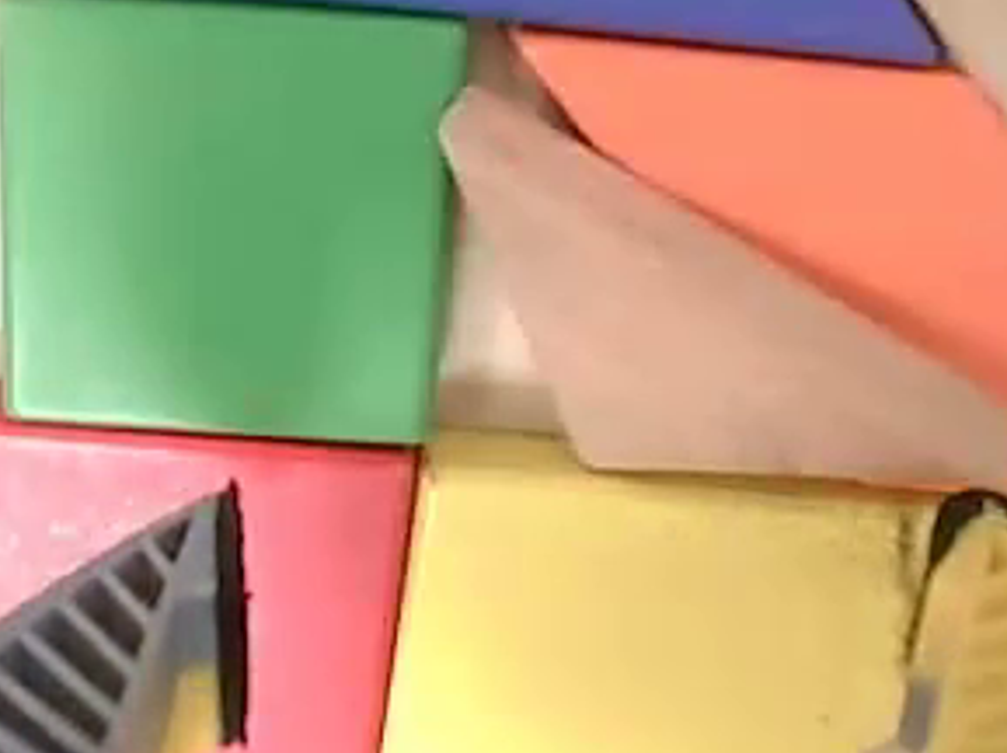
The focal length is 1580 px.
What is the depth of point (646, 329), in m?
0.13
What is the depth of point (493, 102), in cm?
12.0
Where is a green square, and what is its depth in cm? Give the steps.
Pixel: (221, 169)
Opposite edges: (5, 202), (443, 232)
Apparent size = sqrt((443 - 5)^2 + (232 - 202)^2) = 439 px
True size: about 3.4 cm
Depth = focal length * true size / apparent size = 1580 * 3.4 / 439 = 12.2 cm
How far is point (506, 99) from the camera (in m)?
0.12
